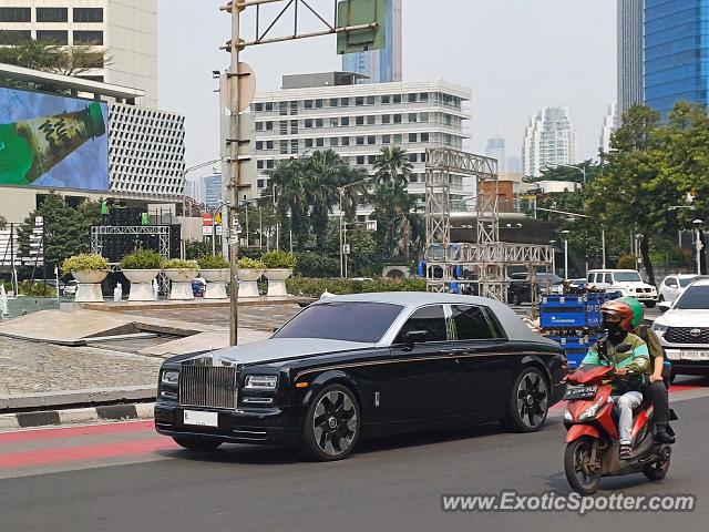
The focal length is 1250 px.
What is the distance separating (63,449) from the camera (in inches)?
507

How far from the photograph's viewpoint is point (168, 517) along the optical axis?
28.9 feet

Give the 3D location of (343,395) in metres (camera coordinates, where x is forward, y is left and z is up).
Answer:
(11.66, 0.10, -1.21)

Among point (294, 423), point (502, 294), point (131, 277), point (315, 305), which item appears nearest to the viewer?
point (294, 423)

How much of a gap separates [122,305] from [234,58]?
41.7 ft

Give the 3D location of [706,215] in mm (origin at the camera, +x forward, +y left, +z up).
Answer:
(66875, -18883, 2706)

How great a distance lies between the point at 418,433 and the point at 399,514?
16.1 feet

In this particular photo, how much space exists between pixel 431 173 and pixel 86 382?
36.5 metres

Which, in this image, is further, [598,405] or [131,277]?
[131,277]

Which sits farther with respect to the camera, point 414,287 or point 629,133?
point 629,133

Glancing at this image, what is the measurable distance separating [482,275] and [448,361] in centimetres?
3659

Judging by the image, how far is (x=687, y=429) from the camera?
14047 millimetres

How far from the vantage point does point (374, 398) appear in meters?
12.0

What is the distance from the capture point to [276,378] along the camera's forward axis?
445 inches

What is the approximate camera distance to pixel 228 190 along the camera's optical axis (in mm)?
20312

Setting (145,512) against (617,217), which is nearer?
(145,512)

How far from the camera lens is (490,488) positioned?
10.1 meters

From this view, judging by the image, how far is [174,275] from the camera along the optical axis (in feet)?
117

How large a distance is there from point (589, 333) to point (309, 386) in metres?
12.1

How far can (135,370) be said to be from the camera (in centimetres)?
2006

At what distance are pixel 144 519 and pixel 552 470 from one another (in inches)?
156

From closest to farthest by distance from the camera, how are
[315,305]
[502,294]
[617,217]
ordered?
[315,305] → [502,294] → [617,217]

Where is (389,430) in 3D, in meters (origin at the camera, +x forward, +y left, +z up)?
(12.14, -0.34, -1.60)
